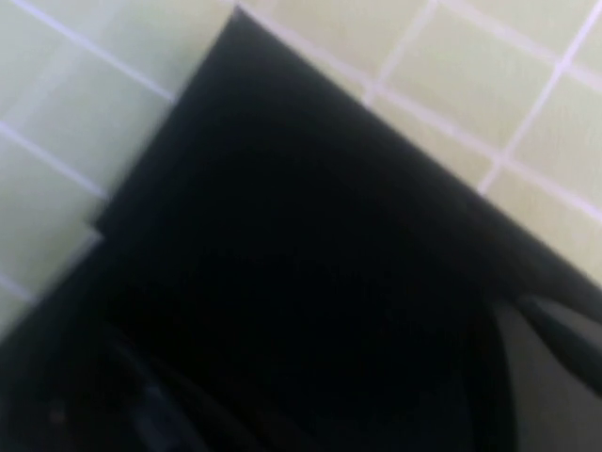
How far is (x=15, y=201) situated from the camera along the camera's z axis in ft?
0.674

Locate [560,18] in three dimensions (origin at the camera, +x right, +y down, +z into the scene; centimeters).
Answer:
(9.3, -7.8, 20.5)

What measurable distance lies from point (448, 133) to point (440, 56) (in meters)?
0.031

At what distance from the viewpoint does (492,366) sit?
101 millimetres

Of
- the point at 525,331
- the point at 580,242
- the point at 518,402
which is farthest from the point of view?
the point at 580,242

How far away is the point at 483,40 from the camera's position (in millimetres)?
205

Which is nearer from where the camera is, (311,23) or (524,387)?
(524,387)

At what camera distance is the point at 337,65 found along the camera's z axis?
202mm

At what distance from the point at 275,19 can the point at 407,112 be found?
0.194 feet

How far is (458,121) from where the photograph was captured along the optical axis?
19.5 centimetres

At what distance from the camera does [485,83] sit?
197mm

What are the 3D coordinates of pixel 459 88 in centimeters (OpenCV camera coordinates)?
(5.5, -5.2, 19.8)

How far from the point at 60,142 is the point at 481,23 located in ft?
0.516

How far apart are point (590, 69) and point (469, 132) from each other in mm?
49

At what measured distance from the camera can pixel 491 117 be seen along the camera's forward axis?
0.640 feet

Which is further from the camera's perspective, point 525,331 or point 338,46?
point 338,46

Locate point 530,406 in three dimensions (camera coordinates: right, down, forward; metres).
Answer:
(0.031, 0.023, 0.078)

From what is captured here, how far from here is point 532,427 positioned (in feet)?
0.237

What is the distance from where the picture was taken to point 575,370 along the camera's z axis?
9.2 centimetres

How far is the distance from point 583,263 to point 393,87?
0.281 ft

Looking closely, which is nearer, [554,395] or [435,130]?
[554,395]

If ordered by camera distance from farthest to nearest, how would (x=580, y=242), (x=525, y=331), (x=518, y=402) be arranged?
(x=580, y=242)
(x=525, y=331)
(x=518, y=402)
